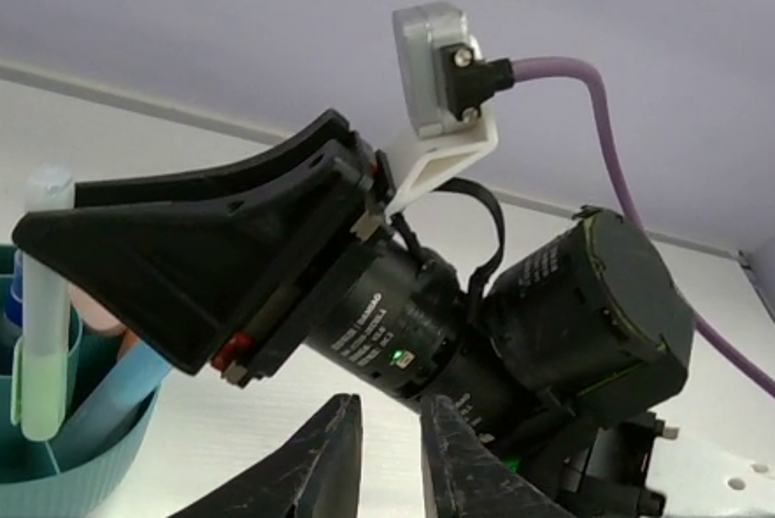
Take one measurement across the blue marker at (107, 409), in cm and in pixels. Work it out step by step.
Physical size: about 2.4 cm
Edge pixels: (91, 395), (127, 426)
Apparent size = sqrt((127 - 91)^2 + (426 - 395)^2) = 48 px
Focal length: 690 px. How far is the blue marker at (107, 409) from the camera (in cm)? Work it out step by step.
Distance = focal length * physical size / apparent size = 690 * 2.4 / 48 = 34.5 cm
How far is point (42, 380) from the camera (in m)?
0.281
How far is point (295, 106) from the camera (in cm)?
70.3
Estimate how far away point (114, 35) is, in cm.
61.6
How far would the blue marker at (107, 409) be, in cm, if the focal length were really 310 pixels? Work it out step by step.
Distance = focal length * physical size / apparent size = 310 * 2.4 / 48 = 15.5 cm
